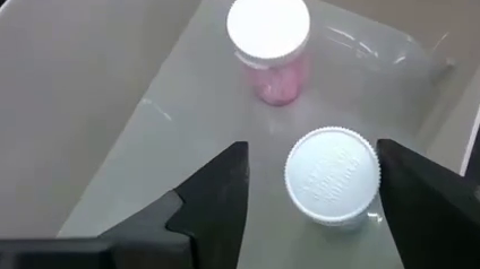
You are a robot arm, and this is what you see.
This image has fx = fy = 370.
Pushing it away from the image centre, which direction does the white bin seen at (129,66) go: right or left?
left
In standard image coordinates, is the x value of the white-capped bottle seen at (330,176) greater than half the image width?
yes
